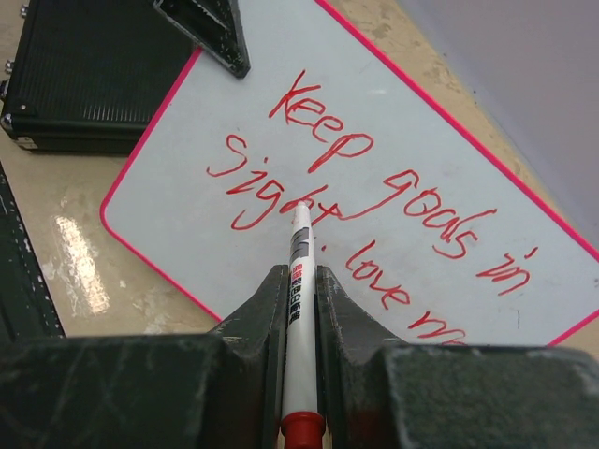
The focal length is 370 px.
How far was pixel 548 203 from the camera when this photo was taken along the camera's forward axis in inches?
23.76

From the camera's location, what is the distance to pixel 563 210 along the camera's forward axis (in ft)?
1.987

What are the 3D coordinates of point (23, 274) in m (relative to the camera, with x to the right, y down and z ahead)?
(-0.313, 0.049, 0.402)

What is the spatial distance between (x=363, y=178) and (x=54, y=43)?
42.8cm

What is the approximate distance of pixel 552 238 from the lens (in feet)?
0.988

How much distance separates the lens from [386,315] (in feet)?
1.159

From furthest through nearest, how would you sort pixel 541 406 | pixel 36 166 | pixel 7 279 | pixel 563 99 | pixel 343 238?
pixel 563 99, pixel 36 166, pixel 7 279, pixel 343 238, pixel 541 406

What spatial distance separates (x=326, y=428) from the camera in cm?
8.3

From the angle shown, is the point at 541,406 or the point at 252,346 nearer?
the point at 541,406

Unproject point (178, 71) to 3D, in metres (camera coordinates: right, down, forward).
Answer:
(-0.166, -0.205, 0.471)

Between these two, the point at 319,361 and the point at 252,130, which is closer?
the point at 319,361

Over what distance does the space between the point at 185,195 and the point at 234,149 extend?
0.067m

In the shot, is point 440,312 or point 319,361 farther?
point 440,312

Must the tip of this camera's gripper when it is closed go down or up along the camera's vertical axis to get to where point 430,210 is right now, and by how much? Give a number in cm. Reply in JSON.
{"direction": "up", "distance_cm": 3.5}

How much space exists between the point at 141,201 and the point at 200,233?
6.5 cm

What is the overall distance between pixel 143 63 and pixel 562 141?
2.073 feet

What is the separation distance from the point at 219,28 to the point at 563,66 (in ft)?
1.706

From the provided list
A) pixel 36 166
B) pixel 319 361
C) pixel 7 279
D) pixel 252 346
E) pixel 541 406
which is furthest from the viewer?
pixel 36 166

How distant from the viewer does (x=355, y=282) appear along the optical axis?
0.349m

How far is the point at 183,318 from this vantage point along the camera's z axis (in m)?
0.423

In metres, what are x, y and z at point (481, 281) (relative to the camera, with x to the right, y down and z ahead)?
(0.155, 0.045, 0.325)

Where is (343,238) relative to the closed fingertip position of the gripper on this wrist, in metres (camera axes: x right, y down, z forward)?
(0.035, -0.011, 0.187)

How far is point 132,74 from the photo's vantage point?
1.497 ft

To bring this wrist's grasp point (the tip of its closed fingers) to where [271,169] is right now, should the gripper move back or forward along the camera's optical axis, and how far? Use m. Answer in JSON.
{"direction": "forward", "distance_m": 0.178}

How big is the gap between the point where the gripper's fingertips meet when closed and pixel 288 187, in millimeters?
190

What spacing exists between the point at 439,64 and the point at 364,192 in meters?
0.482

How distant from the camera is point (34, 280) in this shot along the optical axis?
403mm
